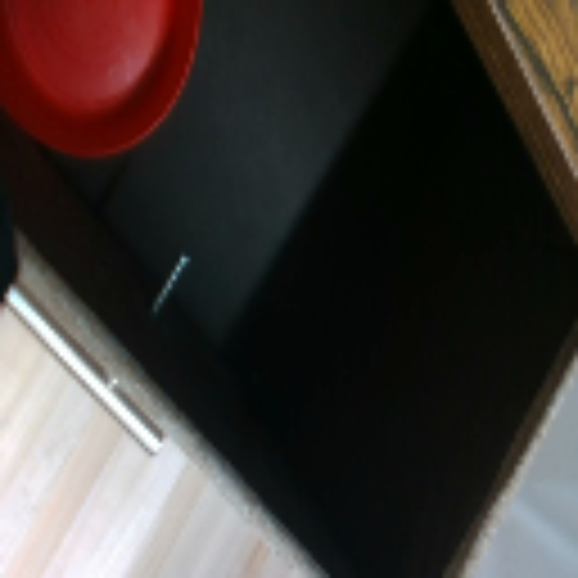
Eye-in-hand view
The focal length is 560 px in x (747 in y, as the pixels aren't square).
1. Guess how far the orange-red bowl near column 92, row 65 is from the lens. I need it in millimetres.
approximately 310 mm
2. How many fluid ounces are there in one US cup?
8 fluid ounces
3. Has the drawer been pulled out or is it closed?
The drawer is pulled open.
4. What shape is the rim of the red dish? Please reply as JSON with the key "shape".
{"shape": "round"}
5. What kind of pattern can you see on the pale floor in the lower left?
The pale floor has a streaky, wood-grain pattern.
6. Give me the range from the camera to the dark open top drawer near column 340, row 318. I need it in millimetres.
approximately 342 mm
